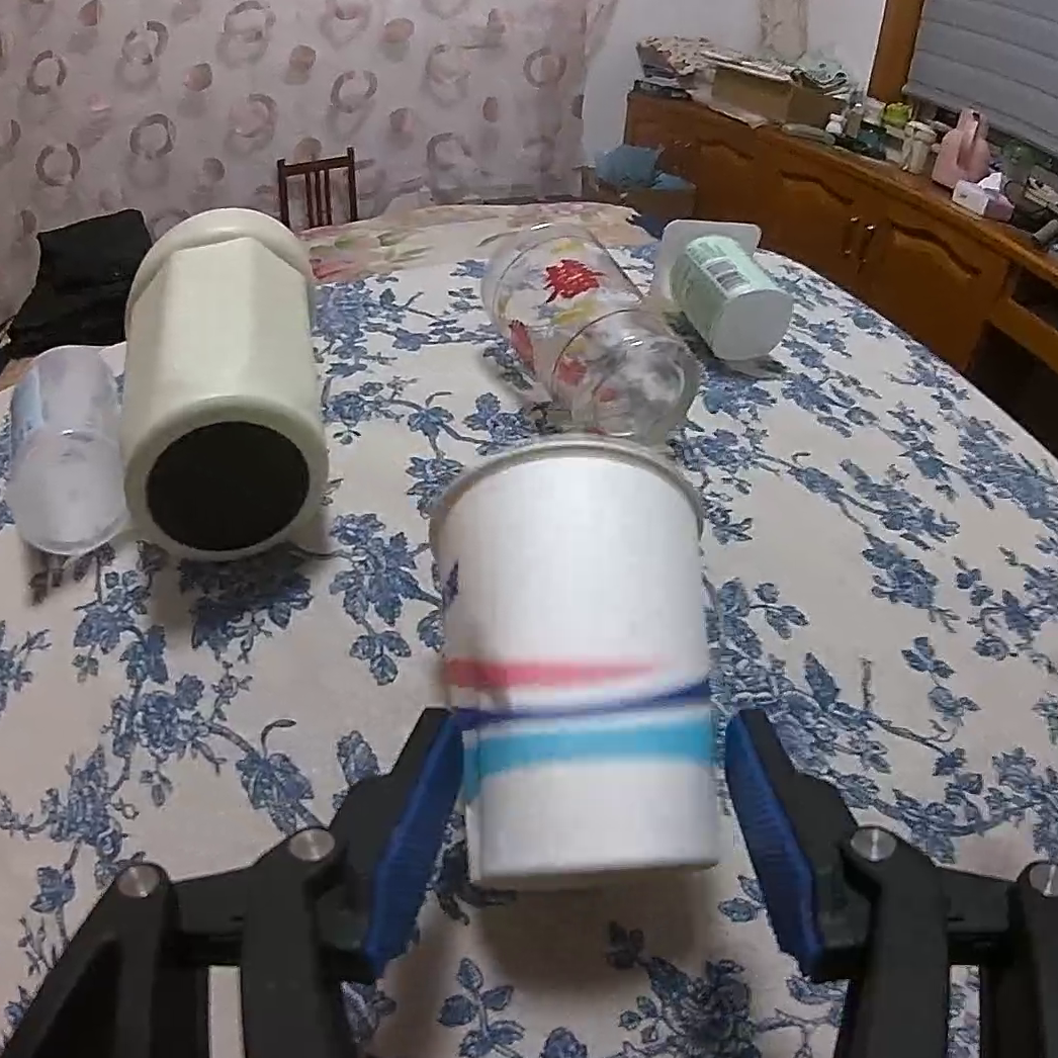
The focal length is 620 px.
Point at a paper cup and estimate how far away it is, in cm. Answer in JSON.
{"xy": [566, 547], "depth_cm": 11.4}
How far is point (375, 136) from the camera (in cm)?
151.2
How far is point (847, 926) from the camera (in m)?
0.062
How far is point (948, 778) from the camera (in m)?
0.162
